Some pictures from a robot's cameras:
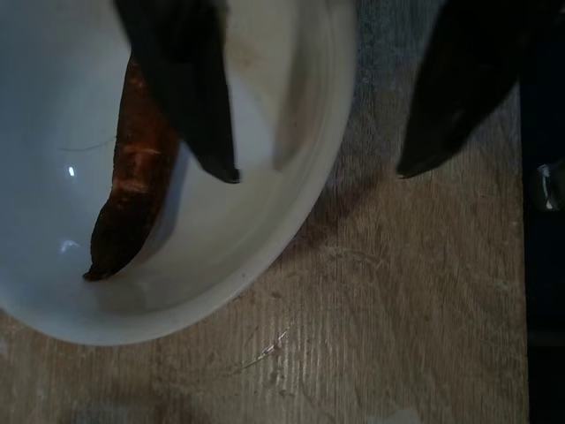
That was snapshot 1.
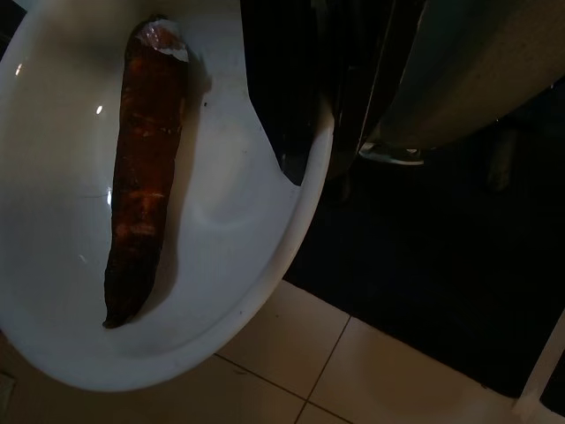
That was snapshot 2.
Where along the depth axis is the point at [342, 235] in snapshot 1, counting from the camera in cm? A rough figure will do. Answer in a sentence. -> The distance between the lens and the point at [342, 235] in snapshot 1 is 14 cm.
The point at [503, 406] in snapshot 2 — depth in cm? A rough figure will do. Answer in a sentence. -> Seen from the camera, the point at [503, 406] in snapshot 2 lies at a depth of 65 cm.
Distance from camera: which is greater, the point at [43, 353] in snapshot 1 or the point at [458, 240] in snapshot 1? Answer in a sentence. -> Depth comparison of the point at [43, 353] in snapshot 1 and the point at [458, 240] in snapshot 1: the farther is the point at [43, 353] in snapshot 1.
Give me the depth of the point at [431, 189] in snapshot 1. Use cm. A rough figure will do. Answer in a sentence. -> Along the camera's viewing axis, the point at [431, 189] in snapshot 1 is 13 cm out.
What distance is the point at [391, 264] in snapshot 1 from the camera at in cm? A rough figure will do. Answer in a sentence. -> The point at [391, 264] in snapshot 1 appears at a camera distance of 13 cm.
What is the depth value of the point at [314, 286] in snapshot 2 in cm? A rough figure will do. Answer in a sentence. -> The distance from the camera to the point at [314, 286] in snapshot 2 is 67 cm.
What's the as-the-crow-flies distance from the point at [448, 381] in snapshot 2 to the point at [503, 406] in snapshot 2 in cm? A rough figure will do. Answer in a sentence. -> A straight line from the point at [448, 381] in snapshot 2 to the point at [503, 406] in snapshot 2 would be 11 cm long.
